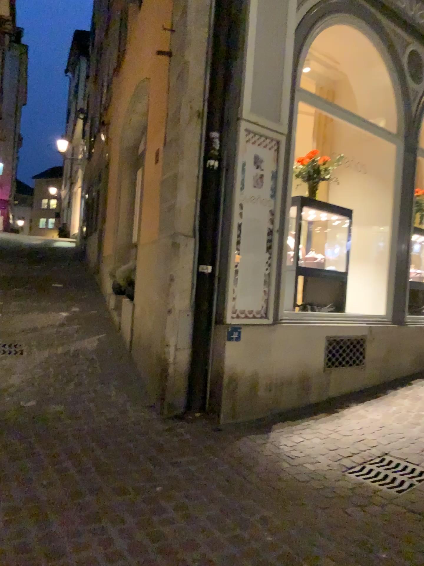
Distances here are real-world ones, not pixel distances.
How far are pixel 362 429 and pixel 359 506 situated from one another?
132 centimetres

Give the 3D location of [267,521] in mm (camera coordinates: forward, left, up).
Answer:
(2223, -265, -1157)

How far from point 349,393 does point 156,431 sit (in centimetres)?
231

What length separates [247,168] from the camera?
384cm

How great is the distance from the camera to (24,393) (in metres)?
3.70

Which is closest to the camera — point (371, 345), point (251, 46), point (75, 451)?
point (75, 451)

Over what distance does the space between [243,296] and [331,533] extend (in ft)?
6.48

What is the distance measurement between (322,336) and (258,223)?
4.48 feet

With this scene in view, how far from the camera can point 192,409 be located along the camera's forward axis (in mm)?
3717

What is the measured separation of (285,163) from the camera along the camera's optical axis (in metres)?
3.99

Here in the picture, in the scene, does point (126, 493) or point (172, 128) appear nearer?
point (126, 493)

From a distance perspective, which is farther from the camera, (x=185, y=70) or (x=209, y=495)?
(x=185, y=70)

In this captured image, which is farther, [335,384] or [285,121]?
[335,384]

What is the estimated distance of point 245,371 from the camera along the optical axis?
3812mm

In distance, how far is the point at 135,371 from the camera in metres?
4.57

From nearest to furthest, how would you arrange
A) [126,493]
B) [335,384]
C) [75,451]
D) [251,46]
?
[126,493]
[75,451]
[251,46]
[335,384]

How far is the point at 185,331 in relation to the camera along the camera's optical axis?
12.2ft

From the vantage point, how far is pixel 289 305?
14.8 ft

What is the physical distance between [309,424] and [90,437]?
173 centimetres

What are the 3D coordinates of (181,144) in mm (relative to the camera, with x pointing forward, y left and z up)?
(3867, 247, 1093)

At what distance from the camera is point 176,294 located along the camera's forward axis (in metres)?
3.71

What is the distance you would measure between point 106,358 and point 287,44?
3.40 metres

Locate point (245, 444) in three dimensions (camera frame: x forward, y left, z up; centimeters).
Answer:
(321, -23, -114)
